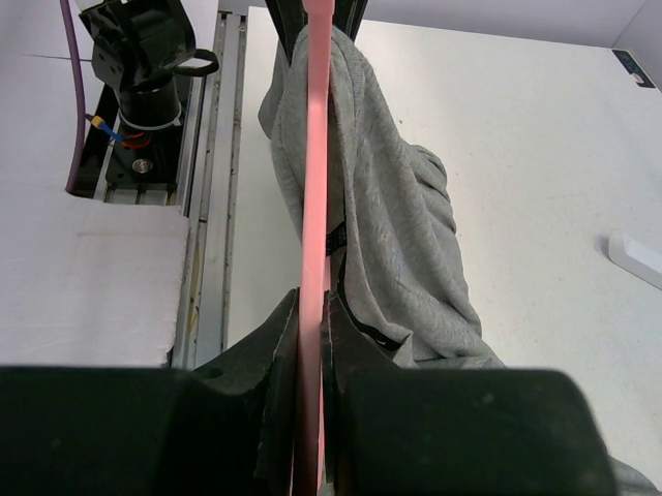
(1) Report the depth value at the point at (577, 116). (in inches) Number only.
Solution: 24.1
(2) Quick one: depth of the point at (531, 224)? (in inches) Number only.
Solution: 18.7
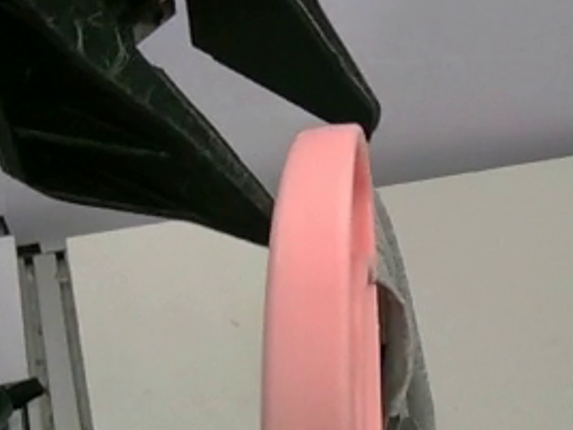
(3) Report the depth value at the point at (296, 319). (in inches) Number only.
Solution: 2.7
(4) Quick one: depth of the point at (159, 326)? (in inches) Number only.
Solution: 30.6
